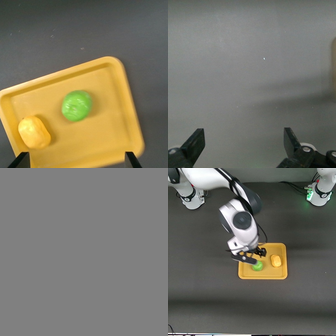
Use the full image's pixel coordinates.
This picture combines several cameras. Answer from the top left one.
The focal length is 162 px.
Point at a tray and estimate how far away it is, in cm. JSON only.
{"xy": [108, 125], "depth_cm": 42.1}
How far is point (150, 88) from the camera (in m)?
0.40
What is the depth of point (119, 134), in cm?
42.4
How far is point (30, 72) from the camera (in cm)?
41.0
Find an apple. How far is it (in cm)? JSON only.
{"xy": [77, 106], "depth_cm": 34.6}
